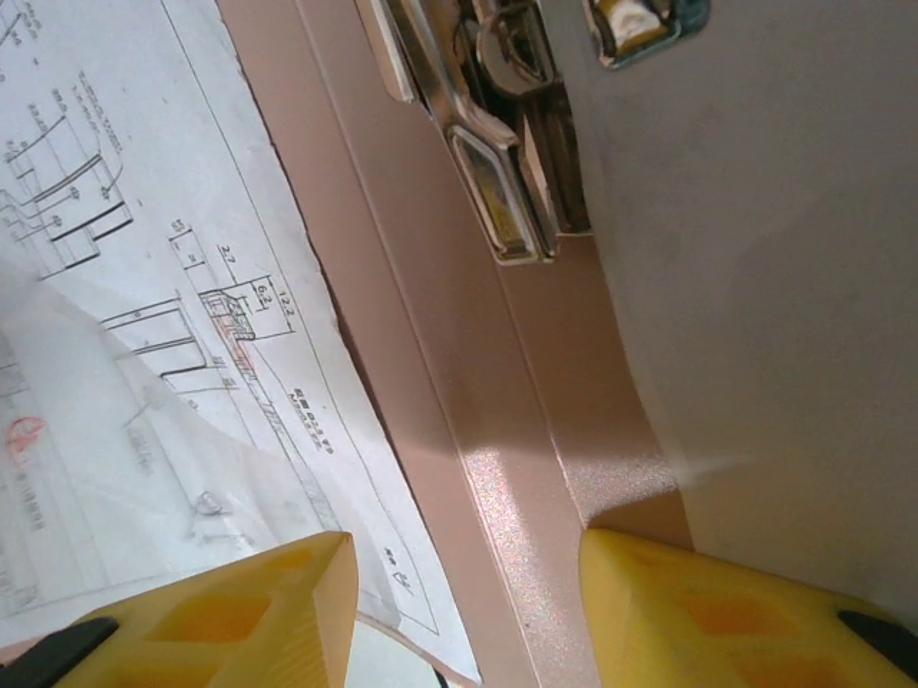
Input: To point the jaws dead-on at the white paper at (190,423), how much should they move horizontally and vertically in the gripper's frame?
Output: Left: 0.083 metres, down: 0.023 metres.
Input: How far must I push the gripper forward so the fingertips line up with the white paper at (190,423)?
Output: Approx. 0.074 metres.
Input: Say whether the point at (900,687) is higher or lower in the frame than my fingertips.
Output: Lower.
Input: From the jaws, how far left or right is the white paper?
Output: Left: 0.083 metres.
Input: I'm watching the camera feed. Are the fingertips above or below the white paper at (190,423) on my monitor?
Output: Below.
